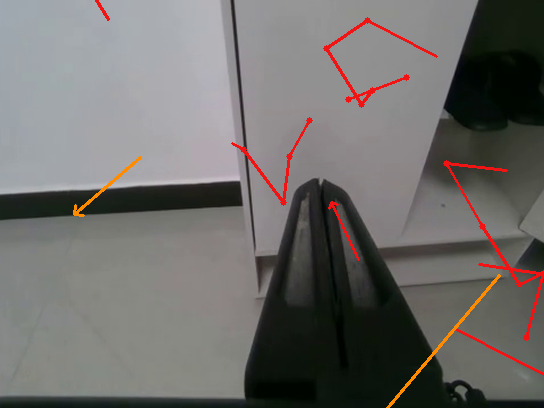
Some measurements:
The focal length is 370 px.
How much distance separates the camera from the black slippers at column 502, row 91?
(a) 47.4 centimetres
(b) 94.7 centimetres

(a) 47.4 centimetres

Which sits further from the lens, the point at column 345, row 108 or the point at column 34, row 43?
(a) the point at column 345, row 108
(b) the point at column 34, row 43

(b) the point at column 34, row 43

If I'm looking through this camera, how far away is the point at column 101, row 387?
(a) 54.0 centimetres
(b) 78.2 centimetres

(a) 54.0 centimetres

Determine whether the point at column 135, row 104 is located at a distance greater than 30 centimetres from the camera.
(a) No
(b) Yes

(b) Yes

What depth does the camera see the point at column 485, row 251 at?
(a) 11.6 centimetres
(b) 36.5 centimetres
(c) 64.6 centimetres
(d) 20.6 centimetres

(c) 64.6 centimetres

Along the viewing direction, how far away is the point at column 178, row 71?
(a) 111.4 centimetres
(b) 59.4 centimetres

(b) 59.4 centimetres

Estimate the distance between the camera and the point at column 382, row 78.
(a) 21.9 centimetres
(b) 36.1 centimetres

(b) 36.1 centimetres

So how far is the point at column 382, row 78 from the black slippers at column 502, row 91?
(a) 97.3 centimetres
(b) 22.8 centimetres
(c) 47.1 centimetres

(b) 22.8 centimetres

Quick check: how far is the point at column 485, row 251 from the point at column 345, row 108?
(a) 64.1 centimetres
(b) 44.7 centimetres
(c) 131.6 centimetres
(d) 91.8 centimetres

(b) 44.7 centimetres

